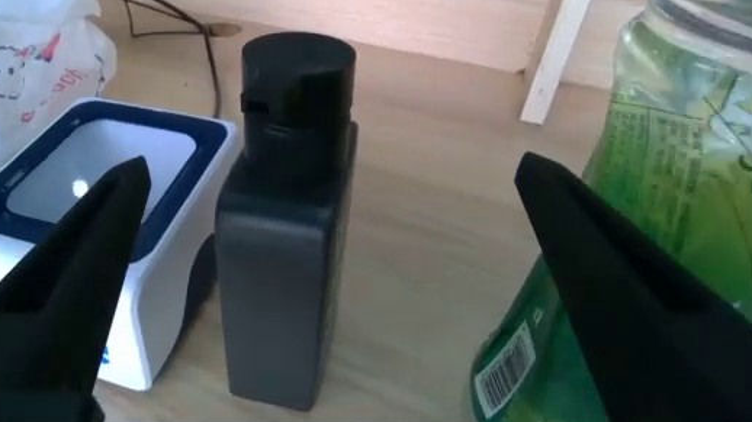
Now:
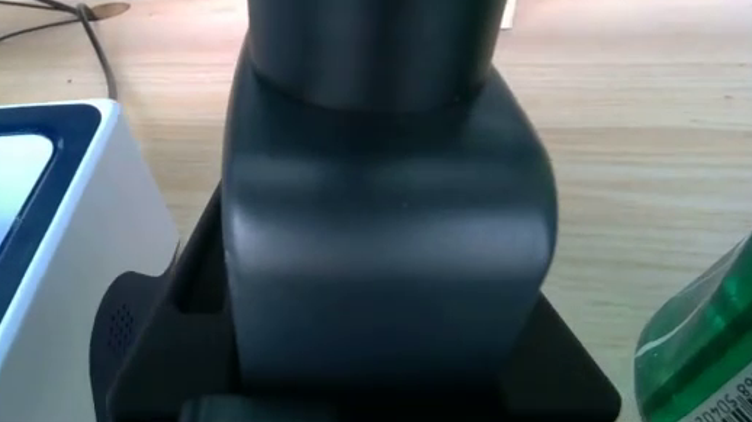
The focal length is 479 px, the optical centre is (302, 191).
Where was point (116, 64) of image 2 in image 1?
[224, 80]
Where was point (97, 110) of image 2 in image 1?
[226, 130]
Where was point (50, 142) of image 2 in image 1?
[194, 142]
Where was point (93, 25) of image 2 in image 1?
[211, 41]
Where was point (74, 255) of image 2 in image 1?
[202, 213]
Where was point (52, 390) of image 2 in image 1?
[177, 283]
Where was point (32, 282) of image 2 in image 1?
[182, 221]
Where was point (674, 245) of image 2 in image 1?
hidden
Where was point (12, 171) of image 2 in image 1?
[171, 155]
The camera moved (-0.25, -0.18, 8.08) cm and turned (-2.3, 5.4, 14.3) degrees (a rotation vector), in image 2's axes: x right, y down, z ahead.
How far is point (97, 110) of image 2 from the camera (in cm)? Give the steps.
Same point in image 1: (226, 130)
Lens distortion: small
Without the rotation = (226, 130) rotated by (2.3, -5.4, -14.3) degrees = (163, 136)
Shift in x = 163 - 97 = 66 px
Pixels from centre = 163 - 302 = -139 px
Depth = (focal length × move right - pixels from centre × move ahead) / shift = (479 × (-0.25) - (-139) × 8.08) / 66 = (-119.75 - (-1123.12)) / 66 = 1003.37 / 66 = 15.2 cm
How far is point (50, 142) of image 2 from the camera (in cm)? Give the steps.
Same point in image 1: (194, 142)
Lens distortion: small
Without the rotation = (194, 142) rotated by (2.3, -5.4, -14.3) degrees = (134, 156)
Shift in x = 134 - 50 = 84 px
Pixels from centre = 134 - 302 = -168 px
Depth = (focal length × move right - pixels from centre × move ahead) / shift = (479 × (-0.25) - (-168) × 8.08) / 84 = (-119.75 - (-1357.44)) / 84 = 1237.69 / 84 = 14.7 cm
